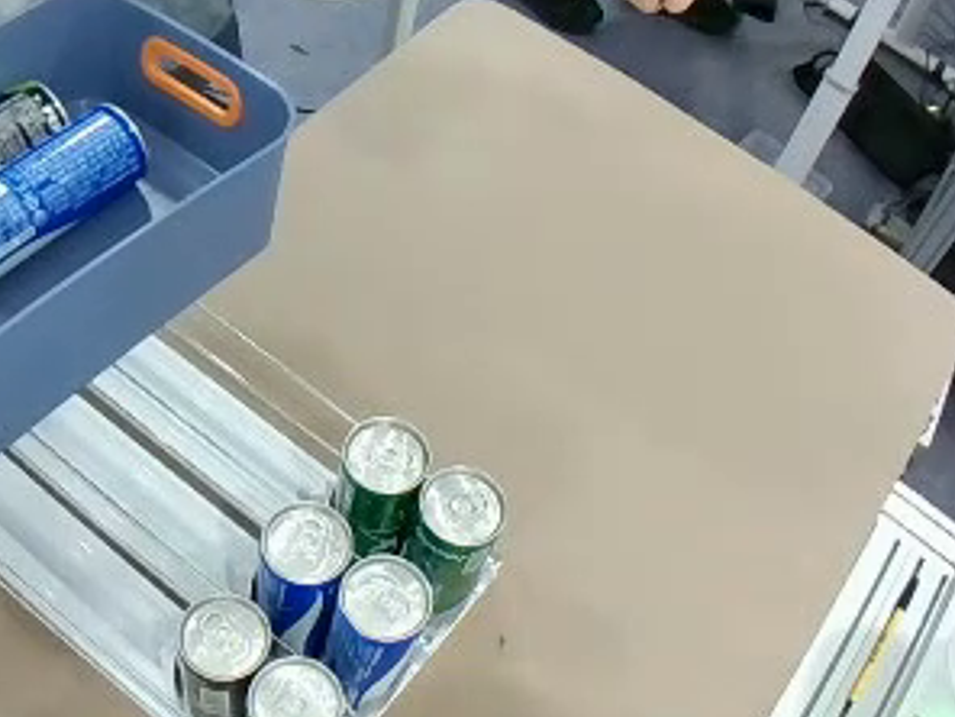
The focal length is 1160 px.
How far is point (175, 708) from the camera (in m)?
0.721
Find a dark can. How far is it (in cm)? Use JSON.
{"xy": [24, 117], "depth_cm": 65.0}
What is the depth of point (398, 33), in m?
1.486
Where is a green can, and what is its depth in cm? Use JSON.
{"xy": [459, 511], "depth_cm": 66.6}
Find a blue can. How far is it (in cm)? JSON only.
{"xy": [53, 188], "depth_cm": 62.7}
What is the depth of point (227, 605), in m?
0.642
